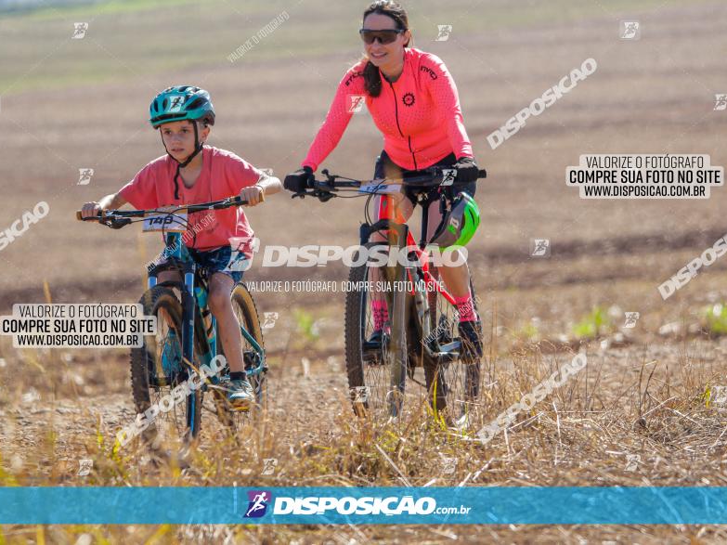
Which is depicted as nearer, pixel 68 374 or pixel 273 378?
pixel 68 374

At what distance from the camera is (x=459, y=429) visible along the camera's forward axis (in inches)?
440

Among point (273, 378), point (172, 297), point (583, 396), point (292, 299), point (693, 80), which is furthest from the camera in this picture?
point (693, 80)

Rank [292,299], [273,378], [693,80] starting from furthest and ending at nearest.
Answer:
[693,80] → [292,299] → [273,378]

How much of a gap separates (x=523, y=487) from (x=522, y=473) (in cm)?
32

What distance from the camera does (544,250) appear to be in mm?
27351

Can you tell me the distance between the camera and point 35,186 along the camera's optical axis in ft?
148

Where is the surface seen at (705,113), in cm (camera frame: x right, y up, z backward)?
(818, 380, -5356)

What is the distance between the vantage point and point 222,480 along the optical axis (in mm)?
9740

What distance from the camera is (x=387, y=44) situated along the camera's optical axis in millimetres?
12321

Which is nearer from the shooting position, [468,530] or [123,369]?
[468,530]

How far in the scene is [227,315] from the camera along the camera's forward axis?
1183cm

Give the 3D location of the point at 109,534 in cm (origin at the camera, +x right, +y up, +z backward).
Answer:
(-98, -101, -861)

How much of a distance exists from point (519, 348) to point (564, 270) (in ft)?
47.8

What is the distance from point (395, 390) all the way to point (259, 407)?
4.25 ft

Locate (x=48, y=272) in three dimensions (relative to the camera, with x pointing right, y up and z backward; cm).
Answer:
(-416, 0, -2952)

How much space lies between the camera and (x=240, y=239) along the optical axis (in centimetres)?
1230

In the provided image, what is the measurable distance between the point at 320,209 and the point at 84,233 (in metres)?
4.50

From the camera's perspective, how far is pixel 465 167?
37.7ft

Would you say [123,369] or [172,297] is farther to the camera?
[123,369]

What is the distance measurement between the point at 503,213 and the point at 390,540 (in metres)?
27.3

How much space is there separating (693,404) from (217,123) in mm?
51240

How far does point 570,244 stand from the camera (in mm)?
30603
